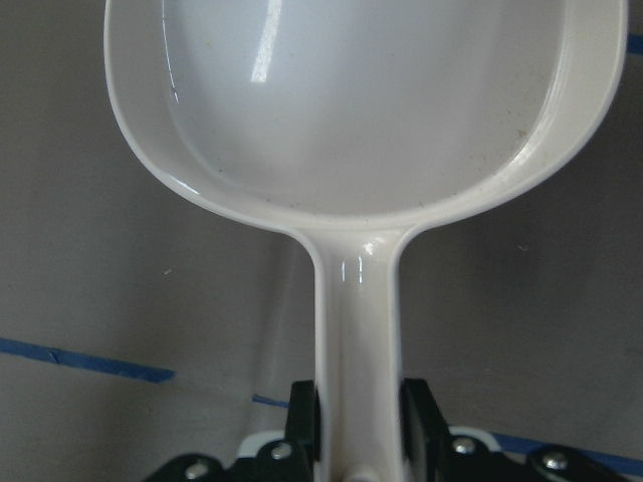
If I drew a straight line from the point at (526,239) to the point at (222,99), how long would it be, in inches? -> 7.8 inches
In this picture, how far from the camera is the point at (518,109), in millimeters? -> 211 millimeters
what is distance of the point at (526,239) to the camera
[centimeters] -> 29.1 centimeters
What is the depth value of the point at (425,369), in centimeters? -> 30.4 centimeters
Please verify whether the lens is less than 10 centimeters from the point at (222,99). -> no
